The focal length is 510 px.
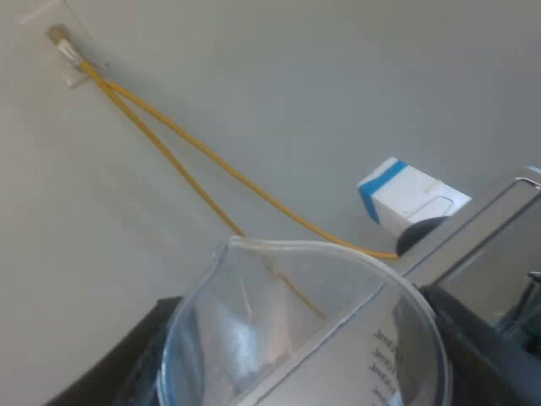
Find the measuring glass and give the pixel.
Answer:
(296, 321)

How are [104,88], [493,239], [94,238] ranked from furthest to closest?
1. [94,238]
2. [104,88]
3. [493,239]

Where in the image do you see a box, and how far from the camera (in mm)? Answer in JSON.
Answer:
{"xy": [410, 199], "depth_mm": 684}

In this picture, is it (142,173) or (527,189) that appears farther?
(142,173)

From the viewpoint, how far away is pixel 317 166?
40.85 inches

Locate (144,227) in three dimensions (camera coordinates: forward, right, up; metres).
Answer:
(0.936, -0.241, -0.022)

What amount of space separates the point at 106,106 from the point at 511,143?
65.4 centimetres

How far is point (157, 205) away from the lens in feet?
3.04

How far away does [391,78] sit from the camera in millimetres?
1035

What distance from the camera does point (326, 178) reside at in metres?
1.04

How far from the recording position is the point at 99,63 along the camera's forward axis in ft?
2.52

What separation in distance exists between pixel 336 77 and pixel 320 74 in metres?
0.04

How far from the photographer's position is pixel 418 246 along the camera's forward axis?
0.27m

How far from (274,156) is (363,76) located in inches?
9.27

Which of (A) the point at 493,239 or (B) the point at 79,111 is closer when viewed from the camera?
(A) the point at 493,239

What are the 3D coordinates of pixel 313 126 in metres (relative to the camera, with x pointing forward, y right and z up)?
(0.999, 0.070, 0.175)

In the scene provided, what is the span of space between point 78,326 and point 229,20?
613mm

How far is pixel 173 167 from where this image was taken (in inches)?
35.53

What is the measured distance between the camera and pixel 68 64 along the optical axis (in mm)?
732
